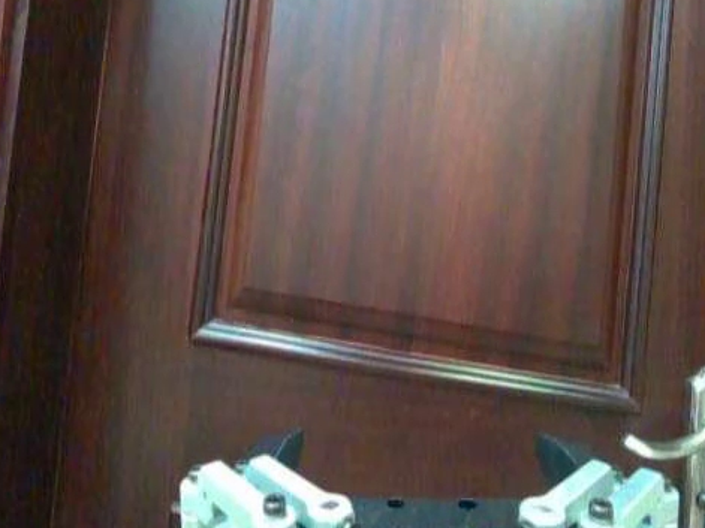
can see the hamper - no
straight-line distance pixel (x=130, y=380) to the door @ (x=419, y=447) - 27.2 centimeters
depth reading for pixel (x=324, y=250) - 46.8 centimeters
